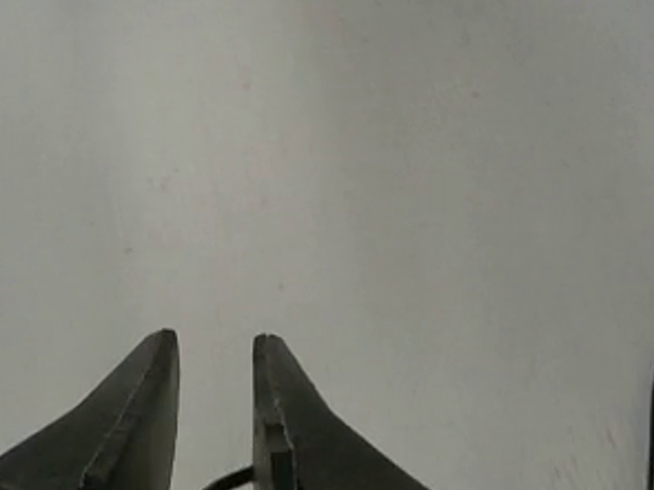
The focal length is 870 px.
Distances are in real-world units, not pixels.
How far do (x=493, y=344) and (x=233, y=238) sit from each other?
4.46 inches

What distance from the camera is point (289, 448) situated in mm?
94

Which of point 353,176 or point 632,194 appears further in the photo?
point 353,176

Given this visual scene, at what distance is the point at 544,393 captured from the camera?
0.309m

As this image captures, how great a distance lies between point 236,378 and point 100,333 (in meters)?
0.065

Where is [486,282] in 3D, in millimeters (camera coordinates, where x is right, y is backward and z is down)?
(59, -328, 14)

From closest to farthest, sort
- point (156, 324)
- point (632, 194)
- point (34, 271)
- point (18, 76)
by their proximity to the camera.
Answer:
point (632, 194)
point (156, 324)
point (34, 271)
point (18, 76)

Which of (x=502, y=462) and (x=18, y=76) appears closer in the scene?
(x=502, y=462)

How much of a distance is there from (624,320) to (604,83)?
0.095 metres

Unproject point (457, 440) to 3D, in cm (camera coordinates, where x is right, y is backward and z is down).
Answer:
(4.6, -31.0, 6.9)

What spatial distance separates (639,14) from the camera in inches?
13.86

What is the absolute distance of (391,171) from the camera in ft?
1.158

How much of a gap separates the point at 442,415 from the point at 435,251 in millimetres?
63

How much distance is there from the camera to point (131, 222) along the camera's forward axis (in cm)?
37.4

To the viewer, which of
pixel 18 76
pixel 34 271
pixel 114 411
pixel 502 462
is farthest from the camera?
pixel 18 76

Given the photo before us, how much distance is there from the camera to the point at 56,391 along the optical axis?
0.353 metres

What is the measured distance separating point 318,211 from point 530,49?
107mm

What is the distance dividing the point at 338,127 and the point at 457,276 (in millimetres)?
83

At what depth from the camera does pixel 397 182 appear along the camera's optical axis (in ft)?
1.150

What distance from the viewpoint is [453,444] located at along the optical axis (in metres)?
0.310

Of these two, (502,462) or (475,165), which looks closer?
(502,462)

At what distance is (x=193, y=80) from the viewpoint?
0.393m

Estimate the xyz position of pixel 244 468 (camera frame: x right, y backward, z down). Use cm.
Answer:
(-3.1, -32.3, 8.4)
